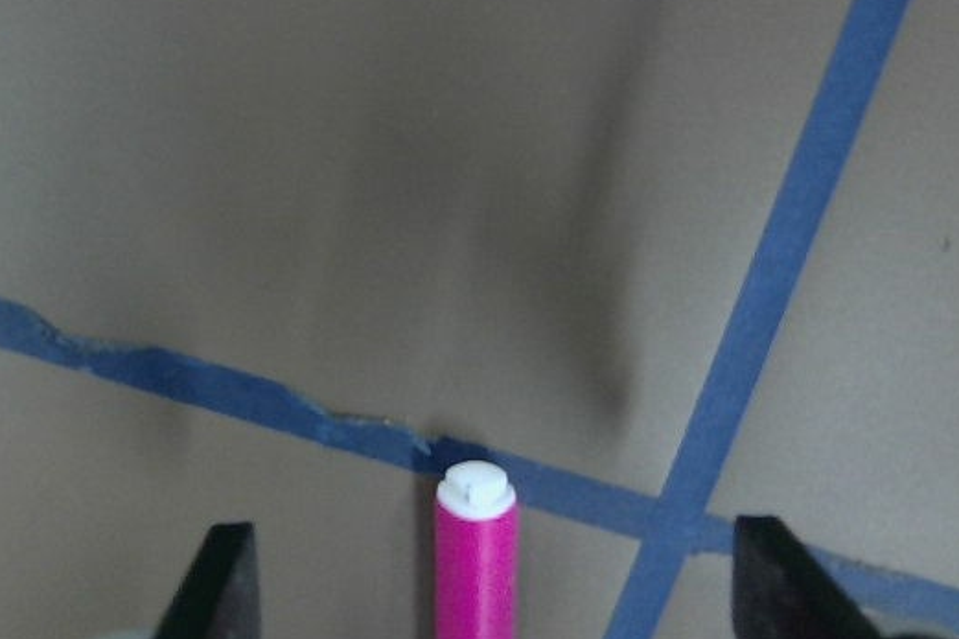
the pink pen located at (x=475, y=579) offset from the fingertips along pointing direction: 0.5 centimeters
